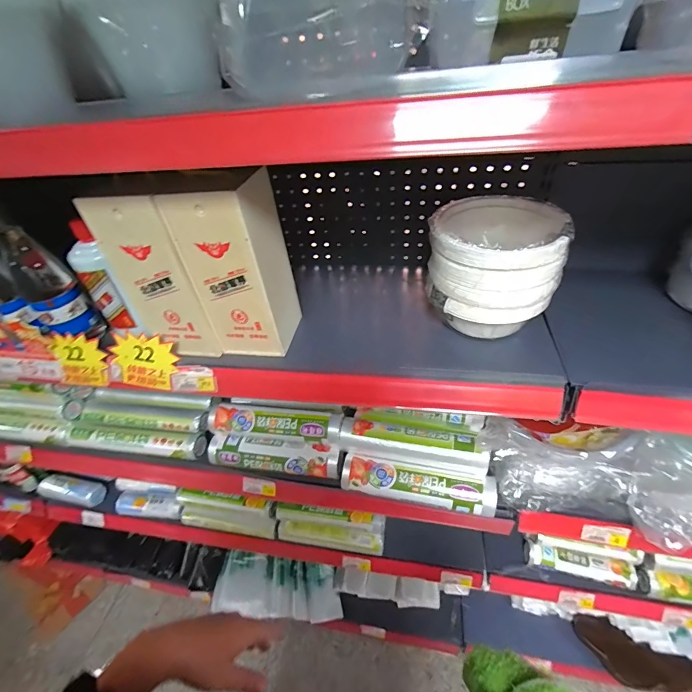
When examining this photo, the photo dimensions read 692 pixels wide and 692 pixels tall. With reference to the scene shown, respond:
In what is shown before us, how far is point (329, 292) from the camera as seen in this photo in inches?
24.84

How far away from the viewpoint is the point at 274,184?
620 mm

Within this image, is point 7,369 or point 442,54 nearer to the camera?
point 442,54

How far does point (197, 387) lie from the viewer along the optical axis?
0.519 m

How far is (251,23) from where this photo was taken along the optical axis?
0.282m

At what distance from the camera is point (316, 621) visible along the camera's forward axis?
1.040m

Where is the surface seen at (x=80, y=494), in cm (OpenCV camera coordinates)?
(-69.9, 39.1, 95.8)

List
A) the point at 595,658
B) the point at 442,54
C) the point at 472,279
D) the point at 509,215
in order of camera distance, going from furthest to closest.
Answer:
the point at 595,658
the point at 509,215
the point at 472,279
the point at 442,54

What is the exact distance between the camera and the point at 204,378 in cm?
51.6

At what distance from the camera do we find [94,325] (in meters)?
0.582

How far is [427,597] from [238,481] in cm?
73.6

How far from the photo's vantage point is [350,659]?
42.34 inches

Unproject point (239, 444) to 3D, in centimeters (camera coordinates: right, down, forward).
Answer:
(-20.0, 18.6, 68.5)

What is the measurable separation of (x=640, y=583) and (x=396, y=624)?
654mm

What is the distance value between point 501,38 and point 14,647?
6.315 feet

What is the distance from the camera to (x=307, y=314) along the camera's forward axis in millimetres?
579

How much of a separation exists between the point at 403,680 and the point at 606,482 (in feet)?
2.970

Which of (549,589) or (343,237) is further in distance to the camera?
(549,589)

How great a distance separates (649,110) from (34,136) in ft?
1.687

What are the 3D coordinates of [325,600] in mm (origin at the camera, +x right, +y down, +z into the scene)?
(-62, 757, 1083)

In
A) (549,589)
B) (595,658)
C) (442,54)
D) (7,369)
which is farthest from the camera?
(595,658)

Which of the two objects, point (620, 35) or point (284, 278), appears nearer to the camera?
point (620, 35)

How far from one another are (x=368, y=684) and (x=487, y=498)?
87.1 centimetres
